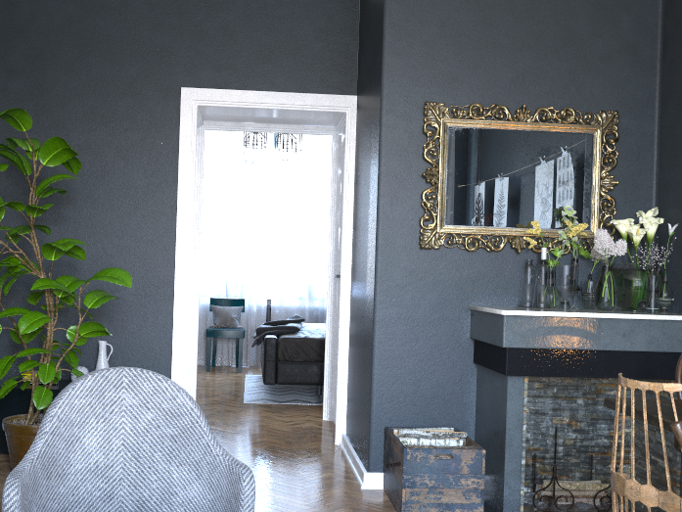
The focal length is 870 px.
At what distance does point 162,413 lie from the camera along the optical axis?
2.50m

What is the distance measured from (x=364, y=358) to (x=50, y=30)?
2.91 m

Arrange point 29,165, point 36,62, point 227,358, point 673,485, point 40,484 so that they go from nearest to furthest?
point 40,484 → point 673,485 → point 29,165 → point 36,62 → point 227,358

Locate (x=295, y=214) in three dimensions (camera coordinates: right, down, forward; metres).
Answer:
(-0.53, -0.48, 10.18)

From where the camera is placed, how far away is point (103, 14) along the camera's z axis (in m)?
5.55

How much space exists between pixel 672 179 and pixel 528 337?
126 centimetres

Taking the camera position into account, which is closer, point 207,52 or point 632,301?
point 632,301

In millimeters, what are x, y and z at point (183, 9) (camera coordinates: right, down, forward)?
(-1018, -1591, 5604)

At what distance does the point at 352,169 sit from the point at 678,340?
7.78ft

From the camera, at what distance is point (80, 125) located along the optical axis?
5526 mm

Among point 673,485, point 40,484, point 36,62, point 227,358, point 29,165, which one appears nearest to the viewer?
point 40,484

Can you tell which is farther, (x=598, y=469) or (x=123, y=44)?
(x=123, y=44)

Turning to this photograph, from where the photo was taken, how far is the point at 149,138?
557 centimetres

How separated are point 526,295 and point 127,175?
2.64 meters

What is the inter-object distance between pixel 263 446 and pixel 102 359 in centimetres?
115

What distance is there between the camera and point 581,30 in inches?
185

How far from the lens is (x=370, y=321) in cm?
467

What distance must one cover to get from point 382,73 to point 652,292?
5.74ft

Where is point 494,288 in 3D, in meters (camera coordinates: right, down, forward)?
(0.81, 0.17, 4.62)

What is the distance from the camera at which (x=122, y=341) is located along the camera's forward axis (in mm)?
5525

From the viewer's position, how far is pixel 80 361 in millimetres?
5494

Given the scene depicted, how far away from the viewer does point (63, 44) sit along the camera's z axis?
5522mm
